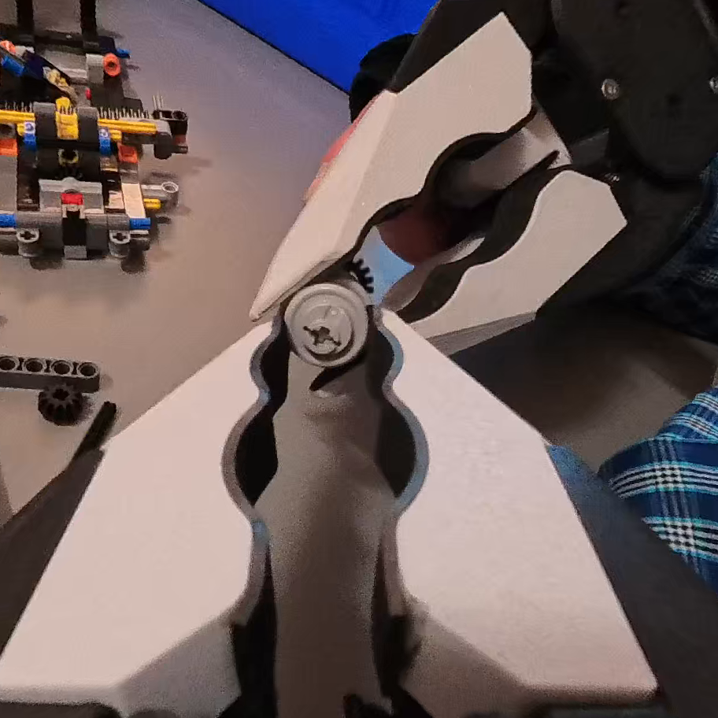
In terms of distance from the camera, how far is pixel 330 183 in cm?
15.7

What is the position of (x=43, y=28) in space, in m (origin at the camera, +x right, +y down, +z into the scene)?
(-0.178, -0.185, 0.356)

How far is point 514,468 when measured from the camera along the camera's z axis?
0.09 m

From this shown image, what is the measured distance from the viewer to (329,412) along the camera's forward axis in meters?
0.24

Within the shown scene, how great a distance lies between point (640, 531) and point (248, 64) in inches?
15.91

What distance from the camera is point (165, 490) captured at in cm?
8.5

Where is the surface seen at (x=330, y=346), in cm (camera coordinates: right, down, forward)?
(-0.7, -0.2, 14.1)

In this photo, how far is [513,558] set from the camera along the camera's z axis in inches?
3.01

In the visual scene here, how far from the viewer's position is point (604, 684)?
63mm

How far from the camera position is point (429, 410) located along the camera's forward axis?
0.335ft

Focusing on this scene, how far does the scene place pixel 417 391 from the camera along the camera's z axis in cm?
10.7

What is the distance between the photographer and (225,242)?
0.925 feet

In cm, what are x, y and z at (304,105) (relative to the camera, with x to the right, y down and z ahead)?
(-3.5, -15.5, 39.6)

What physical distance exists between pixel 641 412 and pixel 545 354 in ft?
0.17
